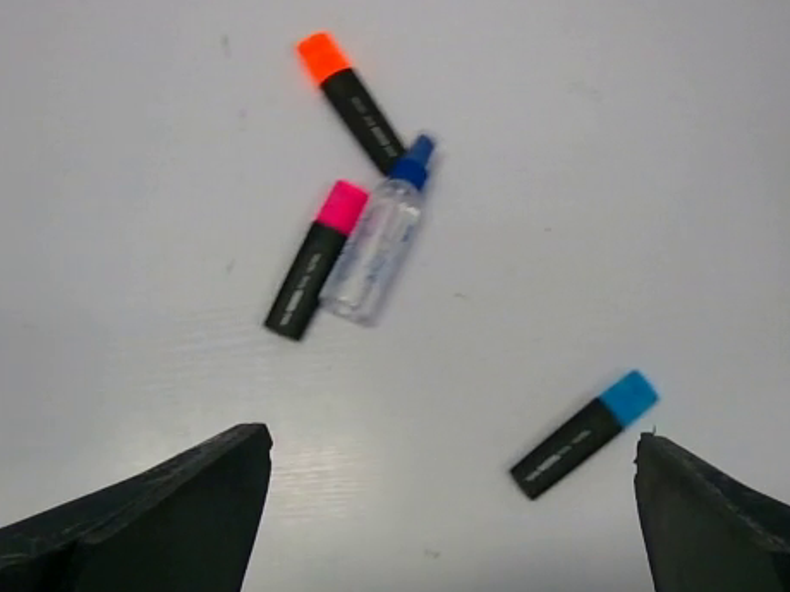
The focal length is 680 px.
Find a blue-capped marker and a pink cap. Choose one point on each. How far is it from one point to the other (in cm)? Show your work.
Blue-capped marker: pixel (596, 424), depth ≈ 41.0 cm
Pink cap: pixel (344, 205), depth ≈ 41.3 cm
Gap in the image plane ≈ 20.4 cm
Depth gap = 41.3 − 41.0 = 0.3 cm
Straight-line distance = √(gap in the image plane² + depth gap²) = √(20.4² + 0.3²) = 20.4 cm
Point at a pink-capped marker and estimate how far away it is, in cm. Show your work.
Position in the image: (294, 308)
Opposite edges: (281, 335), (351, 184)
Span in pixels = √((351 − 281)² + (335 − 184)²) = 166 px
Physical span ≈ 10.3 cm
Depth = focal length × physical span ÷ span in pixels = 680 × 10.3 ÷ 166 = 42.2 cm
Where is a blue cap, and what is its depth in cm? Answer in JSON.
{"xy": [631, 397], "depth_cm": 42.0}
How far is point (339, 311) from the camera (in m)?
0.407
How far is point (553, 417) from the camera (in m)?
0.422
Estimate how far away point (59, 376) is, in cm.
38.0
